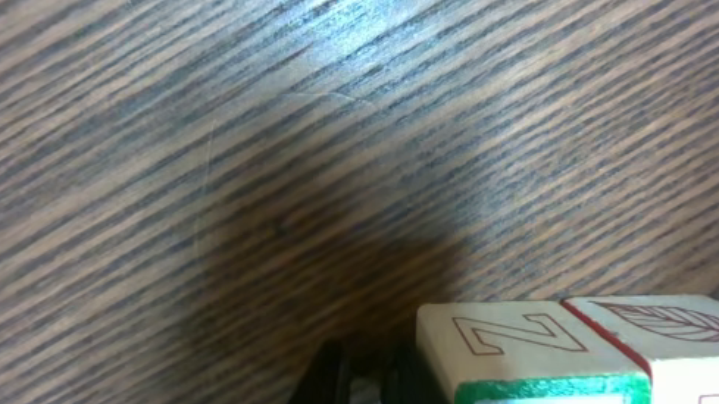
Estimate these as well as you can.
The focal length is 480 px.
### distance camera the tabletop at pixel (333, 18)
The camera is 88 mm from the tabletop at pixel (333, 18).

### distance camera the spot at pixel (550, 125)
The camera is 93 mm from the spot at pixel (550, 125).

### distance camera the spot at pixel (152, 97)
The camera is 89 mm from the spot at pixel (152, 97).

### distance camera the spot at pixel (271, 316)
The camera is 96 mm from the spot at pixel (271, 316).

